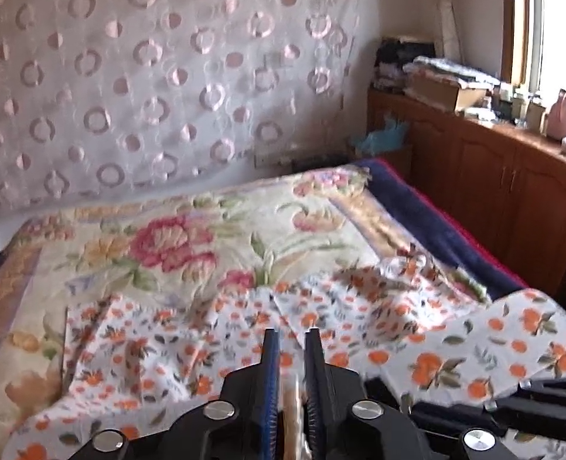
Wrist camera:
Could you estimate how far the surface at (63, 187) is from the camera, in m?
1.78

What's the range from the camera to the surface at (221, 365), in m?
0.66

What distance is the surface at (84, 145) from the camera at, in m?
1.72

I need to know if the surface at (297, 130) is closer than 1 m to the camera. (Y/N)
N.

how far away is the surface at (63, 187) from the surface at (221, 365)
Give it in m.
1.67

How far apart, point to point, are the surface at (56, 330) and the surface at (300, 228), in m?
0.75

Range to the surface at (300, 228), in m?
1.10

